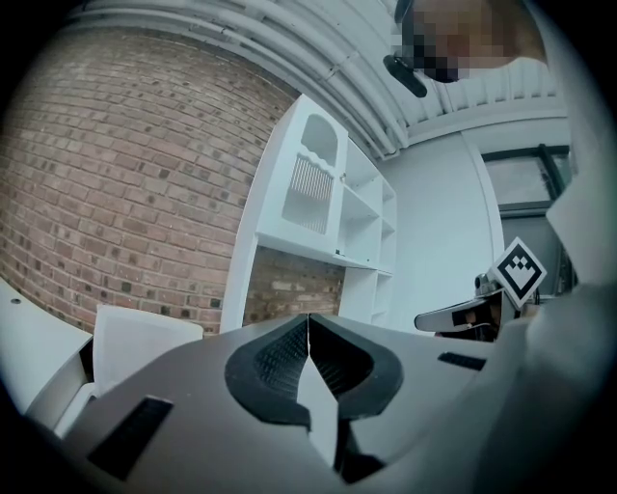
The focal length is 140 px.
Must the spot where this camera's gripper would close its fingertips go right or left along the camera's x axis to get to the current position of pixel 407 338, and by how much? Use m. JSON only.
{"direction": "right", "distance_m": 0.048}

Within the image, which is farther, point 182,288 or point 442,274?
point 442,274

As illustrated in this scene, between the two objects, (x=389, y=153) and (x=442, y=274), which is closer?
(x=442, y=274)

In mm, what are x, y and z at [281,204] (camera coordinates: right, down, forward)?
(-73, -116, 403)

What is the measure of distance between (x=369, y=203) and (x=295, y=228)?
0.706 metres

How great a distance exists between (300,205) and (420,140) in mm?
1819

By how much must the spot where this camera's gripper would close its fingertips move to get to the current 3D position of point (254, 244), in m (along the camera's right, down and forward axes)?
(-0.145, -0.054, 0.258)

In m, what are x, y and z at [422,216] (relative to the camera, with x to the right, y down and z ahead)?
(1.065, -0.260, 1.132)

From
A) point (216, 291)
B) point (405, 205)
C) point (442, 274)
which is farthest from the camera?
point (405, 205)

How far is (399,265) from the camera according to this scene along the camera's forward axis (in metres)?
1.205

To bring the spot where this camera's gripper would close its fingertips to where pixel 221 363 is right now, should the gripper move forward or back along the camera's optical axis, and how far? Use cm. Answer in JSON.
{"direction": "back", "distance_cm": 6.2}

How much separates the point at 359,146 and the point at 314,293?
62.20 inches

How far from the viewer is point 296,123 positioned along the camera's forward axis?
1.445 feet

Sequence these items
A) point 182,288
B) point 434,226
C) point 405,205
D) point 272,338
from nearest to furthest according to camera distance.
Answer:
point 272,338 < point 182,288 < point 434,226 < point 405,205

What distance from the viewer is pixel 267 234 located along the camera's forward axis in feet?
1.240

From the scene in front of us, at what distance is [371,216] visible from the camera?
862 mm

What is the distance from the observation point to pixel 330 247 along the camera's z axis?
517 millimetres

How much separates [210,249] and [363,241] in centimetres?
84.0

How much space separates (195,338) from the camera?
431mm

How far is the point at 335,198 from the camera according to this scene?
1.784 ft

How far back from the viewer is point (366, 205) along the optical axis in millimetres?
738

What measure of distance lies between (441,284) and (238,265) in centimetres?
138.6

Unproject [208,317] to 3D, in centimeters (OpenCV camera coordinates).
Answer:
(-43.0, 32.0, 52.5)

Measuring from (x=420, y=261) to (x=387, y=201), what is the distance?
60.1 cm

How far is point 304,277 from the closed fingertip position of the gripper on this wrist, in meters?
0.761

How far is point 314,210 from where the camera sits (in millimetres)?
502

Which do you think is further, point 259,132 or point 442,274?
point 442,274
